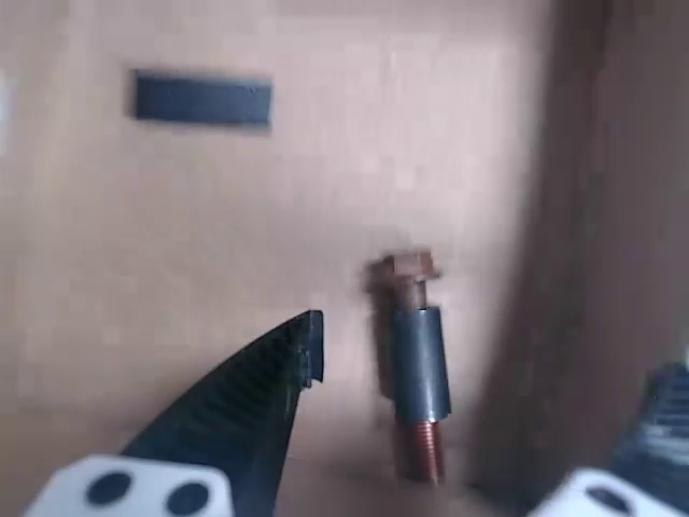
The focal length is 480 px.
the spot at pixel (404, 269) depth = 6.2 in
the black label @ (200, 97) depth value = 6.8 in
lens-to-spot at pixel (450, 419) distance = 6.7 in
the spot at pixel (285, 154) depth = 6.8 in
camera-to-spot at pixel (141, 92) distance = 6.8 in
camera-to-spot at pixel (409, 473) distance = 6.5 in
range to the spot at pixel (94, 115) = 6.8 in
